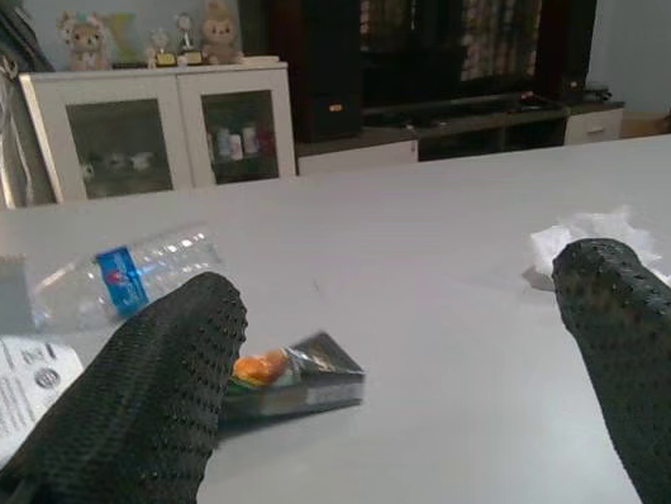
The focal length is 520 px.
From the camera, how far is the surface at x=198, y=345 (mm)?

around 78 mm

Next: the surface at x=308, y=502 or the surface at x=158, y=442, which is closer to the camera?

the surface at x=158, y=442

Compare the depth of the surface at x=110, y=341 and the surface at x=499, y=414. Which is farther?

the surface at x=499, y=414

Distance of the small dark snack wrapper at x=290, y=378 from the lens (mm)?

around 257 mm

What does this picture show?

Two dark, textured gripper fingers reach over a white table holding a clear plastic bottle, a shiny wrapper and crumpled white tissue, with a cabinet and a TV stand in the background.

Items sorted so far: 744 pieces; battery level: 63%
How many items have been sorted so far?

744 pieces

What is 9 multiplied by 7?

9 multiplied by 7 is 63.

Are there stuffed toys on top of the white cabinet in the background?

Yes, there are stuffed toys on top of the cabinet.

